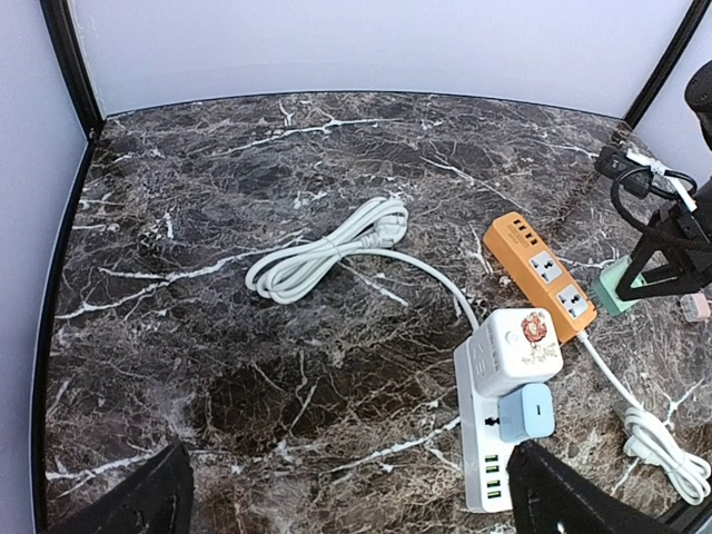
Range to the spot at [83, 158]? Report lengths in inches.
about 19.5 inches
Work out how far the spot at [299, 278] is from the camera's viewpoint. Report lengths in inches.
about 13.9 inches
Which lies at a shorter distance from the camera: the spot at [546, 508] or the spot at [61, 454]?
the spot at [546, 508]
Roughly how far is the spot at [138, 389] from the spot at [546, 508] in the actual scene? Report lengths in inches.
about 12.9 inches
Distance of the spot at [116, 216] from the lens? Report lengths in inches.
about 15.4 inches
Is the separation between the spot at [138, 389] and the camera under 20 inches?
yes
